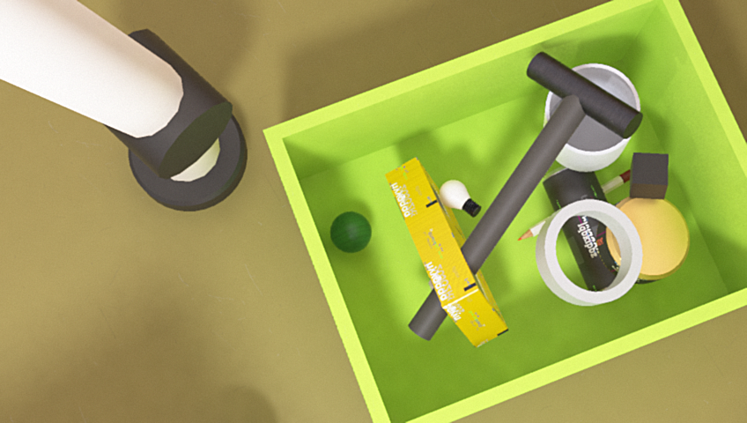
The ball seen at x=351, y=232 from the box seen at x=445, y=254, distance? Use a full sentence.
The box seen at x=445, y=254 lies at a distance from the ball seen at x=351, y=232 of about 13.3 centimetres.
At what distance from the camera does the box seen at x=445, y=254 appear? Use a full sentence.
Seen from the camera, the box seen at x=445, y=254 lies at a depth of 98.8 centimetres.
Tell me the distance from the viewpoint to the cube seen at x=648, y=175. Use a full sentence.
Seen from the camera, the cube seen at x=648, y=175 lies at a depth of 102.1 centimetres.
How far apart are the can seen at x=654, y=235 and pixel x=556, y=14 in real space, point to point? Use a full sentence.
Taking depth into account, the can seen at x=654, y=235 and pixel x=556, y=14 are 28.4 centimetres apart.
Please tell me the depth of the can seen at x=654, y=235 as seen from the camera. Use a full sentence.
Measured from the camera, the can seen at x=654, y=235 is 104.3 centimetres away.
